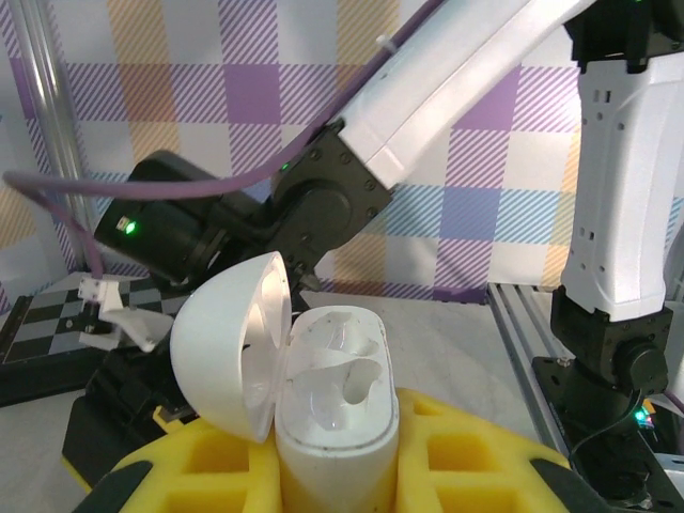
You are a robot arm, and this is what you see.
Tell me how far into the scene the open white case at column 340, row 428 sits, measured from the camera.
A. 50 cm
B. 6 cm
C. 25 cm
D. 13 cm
B
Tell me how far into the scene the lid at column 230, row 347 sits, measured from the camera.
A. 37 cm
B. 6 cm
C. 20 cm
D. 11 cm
B
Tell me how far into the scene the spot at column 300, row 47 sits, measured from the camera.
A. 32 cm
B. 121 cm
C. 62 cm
C
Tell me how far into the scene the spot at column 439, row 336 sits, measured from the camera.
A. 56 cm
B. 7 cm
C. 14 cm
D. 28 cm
A
